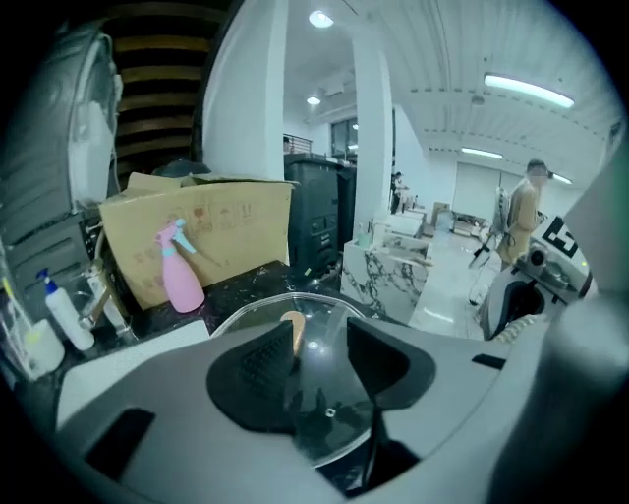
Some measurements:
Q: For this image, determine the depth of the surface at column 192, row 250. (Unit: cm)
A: Approximately 26.8 cm.
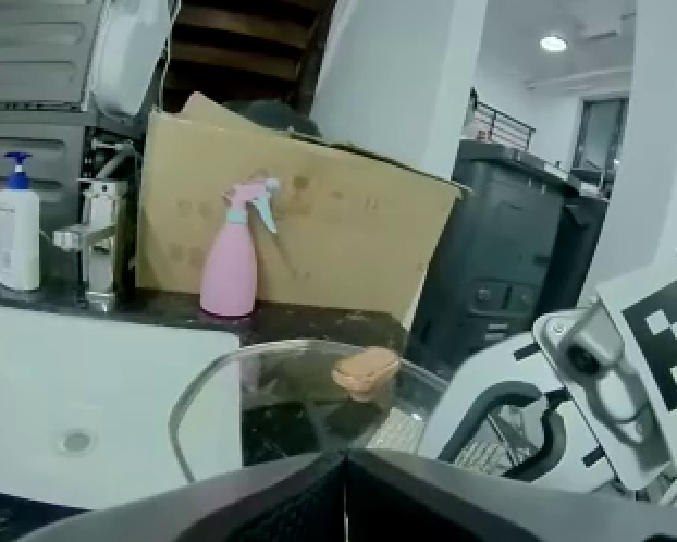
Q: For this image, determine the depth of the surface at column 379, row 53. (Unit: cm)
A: Approximately 117.5 cm.
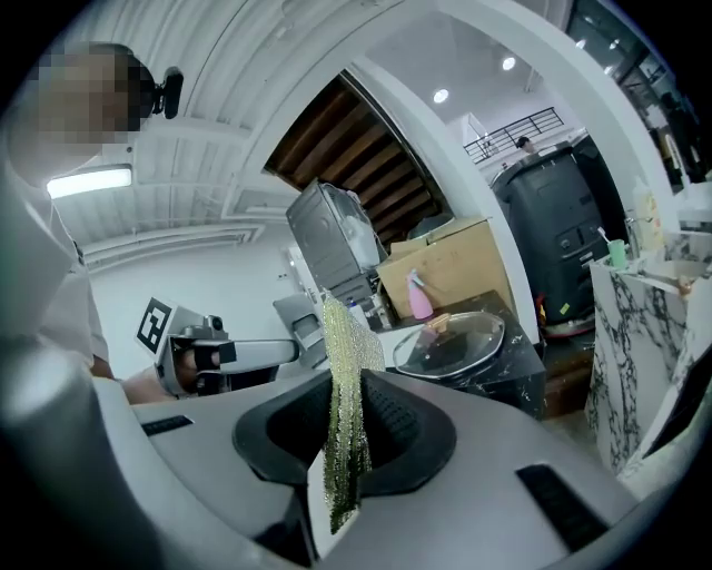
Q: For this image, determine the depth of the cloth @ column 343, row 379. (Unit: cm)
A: Approximately 9.0 cm.
